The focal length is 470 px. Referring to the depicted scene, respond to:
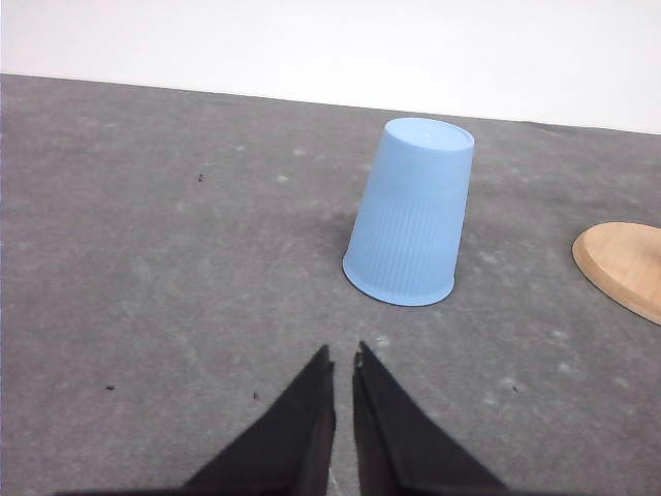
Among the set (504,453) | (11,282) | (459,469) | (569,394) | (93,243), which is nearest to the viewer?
(459,469)

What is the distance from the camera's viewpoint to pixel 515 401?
0.267m

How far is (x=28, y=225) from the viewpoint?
1.150ft

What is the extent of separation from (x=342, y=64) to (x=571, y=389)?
547 millimetres

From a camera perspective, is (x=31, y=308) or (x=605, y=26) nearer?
(x=31, y=308)

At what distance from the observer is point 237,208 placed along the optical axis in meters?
0.410

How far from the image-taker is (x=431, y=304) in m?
0.332

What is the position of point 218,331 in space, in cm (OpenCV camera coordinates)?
(-7.6, 5.1, 28.5)

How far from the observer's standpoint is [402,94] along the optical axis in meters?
0.712

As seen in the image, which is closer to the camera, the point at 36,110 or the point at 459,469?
the point at 459,469

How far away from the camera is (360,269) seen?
0.330m

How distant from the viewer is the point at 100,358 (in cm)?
25.7

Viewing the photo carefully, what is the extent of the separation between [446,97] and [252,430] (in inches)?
27.92

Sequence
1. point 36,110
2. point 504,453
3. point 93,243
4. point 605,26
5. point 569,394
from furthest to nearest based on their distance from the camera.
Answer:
point 605,26
point 36,110
point 93,243
point 569,394
point 504,453

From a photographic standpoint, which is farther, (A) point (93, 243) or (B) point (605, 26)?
(B) point (605, 26)

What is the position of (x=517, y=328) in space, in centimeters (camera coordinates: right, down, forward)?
(11.9, 5.5, 32.2)

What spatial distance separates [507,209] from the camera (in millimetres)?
476

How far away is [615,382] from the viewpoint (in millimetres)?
289

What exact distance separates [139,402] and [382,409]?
0.618 feet

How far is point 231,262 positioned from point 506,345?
0.199 m

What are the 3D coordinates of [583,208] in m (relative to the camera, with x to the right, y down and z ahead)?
(0.252, -0.041, 0.497)

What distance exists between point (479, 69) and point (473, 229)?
0.376 meters

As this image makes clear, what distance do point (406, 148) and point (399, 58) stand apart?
1.499ft
